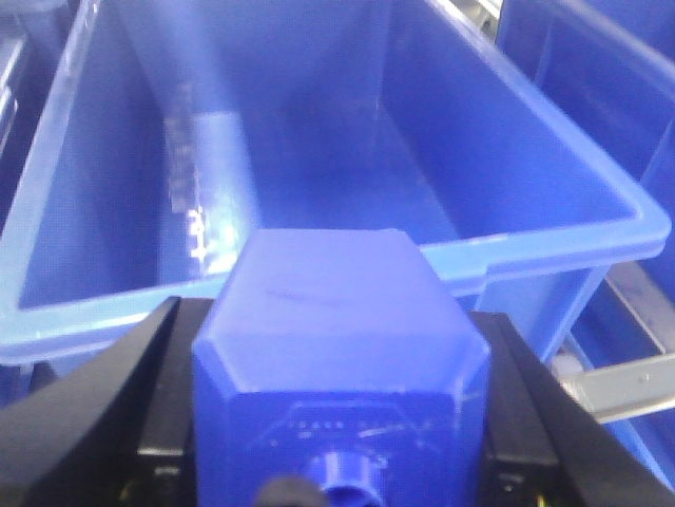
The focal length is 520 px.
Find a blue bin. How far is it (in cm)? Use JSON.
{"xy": [205, 121], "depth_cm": 67.1}
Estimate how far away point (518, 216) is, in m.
0.409
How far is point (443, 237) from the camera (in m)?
0.509
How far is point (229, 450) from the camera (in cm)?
6.8
